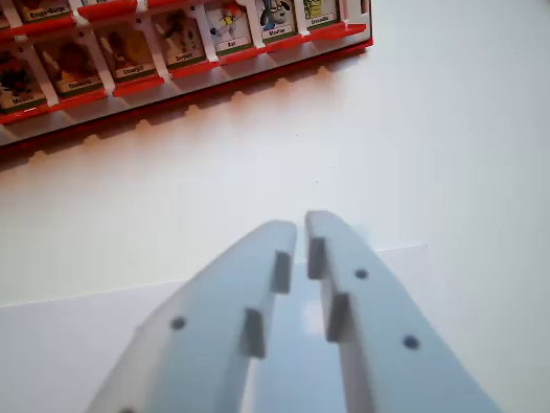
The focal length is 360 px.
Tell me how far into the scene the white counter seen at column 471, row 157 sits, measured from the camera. 24.4 cm
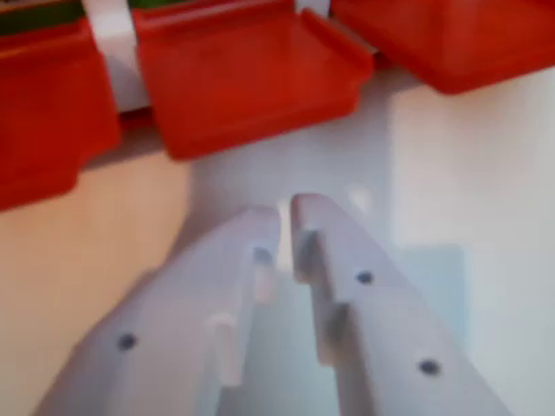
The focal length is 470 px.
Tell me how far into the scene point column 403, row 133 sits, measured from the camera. 10.3 cm
